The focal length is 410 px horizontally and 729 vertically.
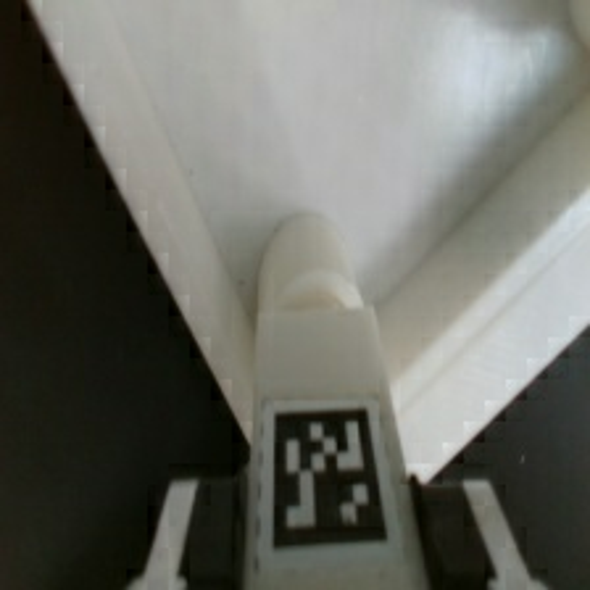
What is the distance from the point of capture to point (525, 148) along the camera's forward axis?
0.143 meters

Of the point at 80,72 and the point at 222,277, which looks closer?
the point at 80,72

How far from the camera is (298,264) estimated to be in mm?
123

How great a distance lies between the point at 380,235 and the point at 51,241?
10.6 cm

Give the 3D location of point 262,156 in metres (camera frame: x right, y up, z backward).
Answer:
(-0.012, 0.024, -0.131)

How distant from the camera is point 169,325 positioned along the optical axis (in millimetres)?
142

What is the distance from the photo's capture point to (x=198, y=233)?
0.408 ft

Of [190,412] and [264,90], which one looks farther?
[190,412]

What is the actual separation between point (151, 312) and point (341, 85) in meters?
0.075

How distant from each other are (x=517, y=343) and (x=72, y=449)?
151 mm

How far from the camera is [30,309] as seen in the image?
0.438 ft

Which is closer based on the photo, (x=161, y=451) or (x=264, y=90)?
(x=264, y=90)

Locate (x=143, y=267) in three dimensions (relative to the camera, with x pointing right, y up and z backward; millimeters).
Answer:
(-51, 4, -135)

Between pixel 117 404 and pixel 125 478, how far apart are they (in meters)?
0.019

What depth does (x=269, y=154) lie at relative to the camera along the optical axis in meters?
0.132

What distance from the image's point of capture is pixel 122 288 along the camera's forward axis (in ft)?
0.447

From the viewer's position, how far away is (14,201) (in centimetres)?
12.5
